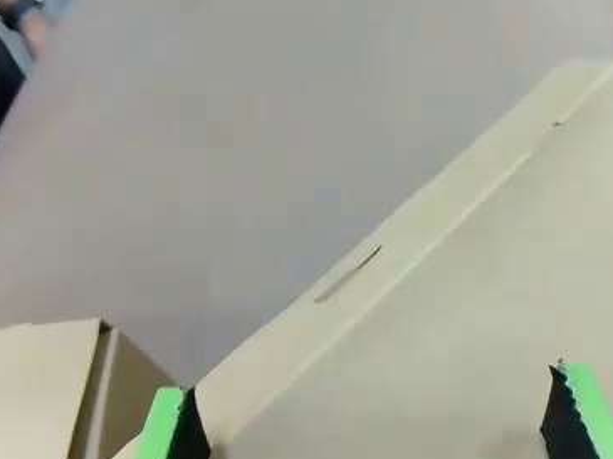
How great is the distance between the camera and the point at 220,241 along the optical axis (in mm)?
379

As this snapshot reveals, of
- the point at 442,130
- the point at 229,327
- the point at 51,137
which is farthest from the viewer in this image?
the point at 51,137

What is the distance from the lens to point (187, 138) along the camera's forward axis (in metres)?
0.45

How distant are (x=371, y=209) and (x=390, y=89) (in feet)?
0.35

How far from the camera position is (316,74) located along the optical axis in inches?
17.90

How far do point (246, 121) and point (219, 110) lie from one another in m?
0.03

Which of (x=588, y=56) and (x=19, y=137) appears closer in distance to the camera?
(x=588, y=56)

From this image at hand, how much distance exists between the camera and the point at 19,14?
2.312 ft

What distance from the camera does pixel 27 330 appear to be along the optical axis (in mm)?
249

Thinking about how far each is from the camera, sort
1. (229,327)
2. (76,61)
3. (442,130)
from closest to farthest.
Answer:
(229,327) < (442,130) < (76,61)

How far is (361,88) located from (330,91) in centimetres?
2.4

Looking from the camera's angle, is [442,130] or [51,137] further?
[51,137]

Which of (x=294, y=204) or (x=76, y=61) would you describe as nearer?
(x=294, y=204)

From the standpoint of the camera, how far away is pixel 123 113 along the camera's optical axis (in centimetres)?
50.1

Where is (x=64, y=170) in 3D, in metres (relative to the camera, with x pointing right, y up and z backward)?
(-0.201, 0.049, -0.477)

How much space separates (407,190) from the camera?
36.3 centimetres

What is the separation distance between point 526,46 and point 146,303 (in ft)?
1.05

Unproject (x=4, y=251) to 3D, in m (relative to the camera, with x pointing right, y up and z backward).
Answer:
(-0.238, -0.016, -0.439)

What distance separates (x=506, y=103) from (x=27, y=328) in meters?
0.32

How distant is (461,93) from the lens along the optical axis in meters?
0.40

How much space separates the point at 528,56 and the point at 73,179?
36.2 cm

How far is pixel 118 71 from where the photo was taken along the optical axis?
547 millimetres

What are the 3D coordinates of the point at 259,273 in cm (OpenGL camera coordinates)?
(-2.8, -2.5, -35.6)
